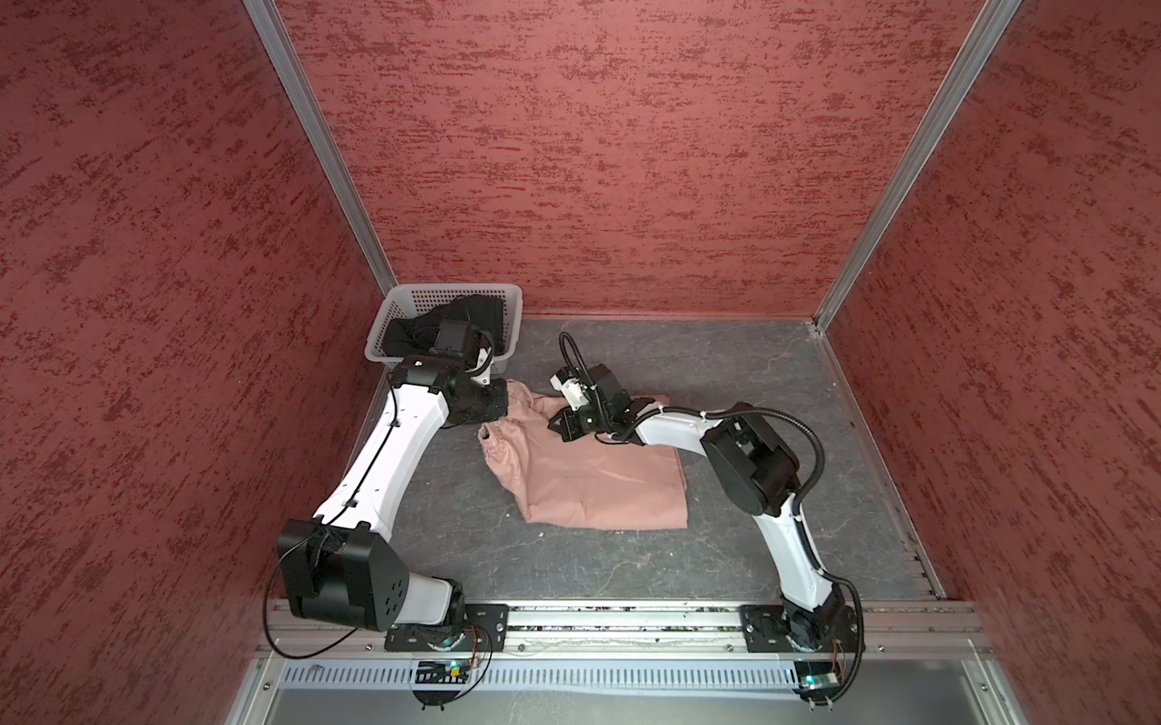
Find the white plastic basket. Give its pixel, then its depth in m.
(403, 301), 1.165 m
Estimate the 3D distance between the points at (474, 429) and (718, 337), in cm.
73.0
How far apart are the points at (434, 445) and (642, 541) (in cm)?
49.4
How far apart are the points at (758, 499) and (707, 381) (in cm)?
55.9
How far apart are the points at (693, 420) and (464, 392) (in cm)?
33.1
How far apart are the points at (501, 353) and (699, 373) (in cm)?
49.8
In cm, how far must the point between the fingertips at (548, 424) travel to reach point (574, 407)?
10.9
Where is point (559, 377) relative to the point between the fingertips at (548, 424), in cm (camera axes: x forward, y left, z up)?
-5.2, -2.8, 10.6
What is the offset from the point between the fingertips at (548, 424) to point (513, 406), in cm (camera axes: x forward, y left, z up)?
-12.5, 5.6, 5.3
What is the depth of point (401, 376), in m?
0.548
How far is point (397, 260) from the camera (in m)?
1.127
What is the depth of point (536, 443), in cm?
94.7
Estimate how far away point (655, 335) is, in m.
1.205
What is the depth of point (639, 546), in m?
0.847
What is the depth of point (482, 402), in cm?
69.5
